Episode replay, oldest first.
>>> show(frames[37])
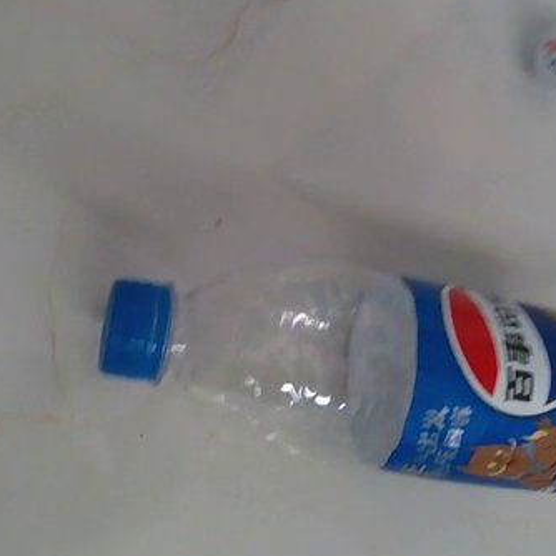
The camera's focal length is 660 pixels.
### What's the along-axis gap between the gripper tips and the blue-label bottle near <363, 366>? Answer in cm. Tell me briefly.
The blue-label bottle near <363, 366>: 11.1 cm.

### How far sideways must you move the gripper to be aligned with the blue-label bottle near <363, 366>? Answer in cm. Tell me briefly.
Around 4.4 cm right.

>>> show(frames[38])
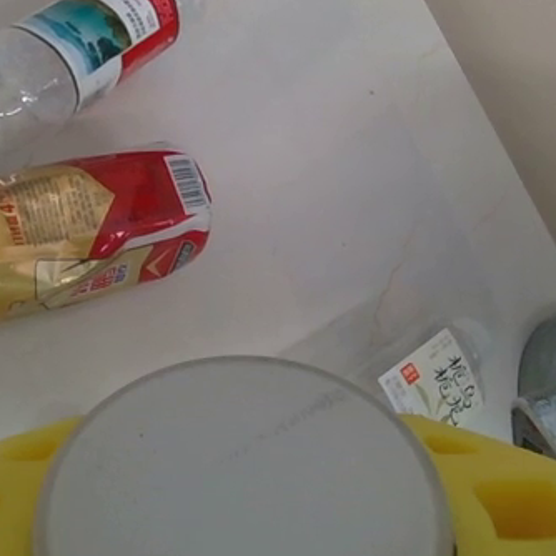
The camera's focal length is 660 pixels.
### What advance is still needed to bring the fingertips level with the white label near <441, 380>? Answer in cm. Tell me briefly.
About 25.2 cm.

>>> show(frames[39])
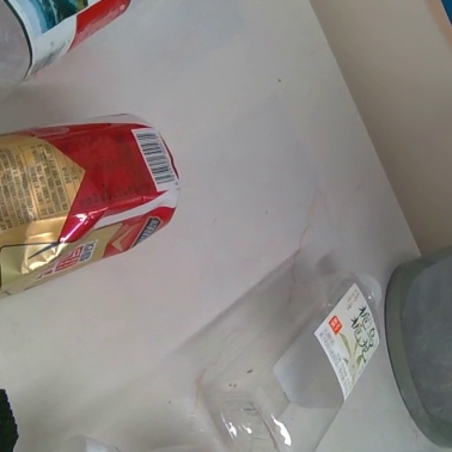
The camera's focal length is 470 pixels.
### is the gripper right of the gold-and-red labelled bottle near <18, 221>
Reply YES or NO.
YES.

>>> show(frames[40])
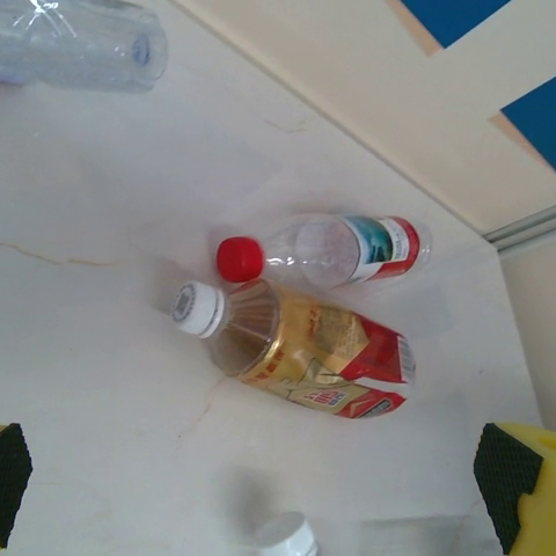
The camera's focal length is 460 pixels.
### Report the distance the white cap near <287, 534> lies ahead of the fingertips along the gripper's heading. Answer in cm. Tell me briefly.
Close to 8.8 cm.

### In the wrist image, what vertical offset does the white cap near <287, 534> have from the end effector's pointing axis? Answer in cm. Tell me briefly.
Around 15.4 cm down, I think.

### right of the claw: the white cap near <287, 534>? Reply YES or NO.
YES.

